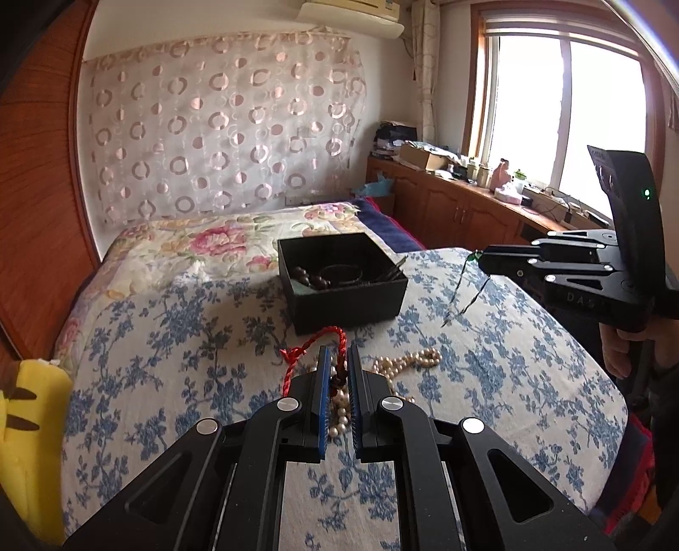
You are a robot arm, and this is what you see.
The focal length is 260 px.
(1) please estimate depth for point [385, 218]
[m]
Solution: 1.4
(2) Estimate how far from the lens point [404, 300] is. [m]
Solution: 0.3
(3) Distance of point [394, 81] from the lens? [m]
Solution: 1.8
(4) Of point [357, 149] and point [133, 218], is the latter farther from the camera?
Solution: no
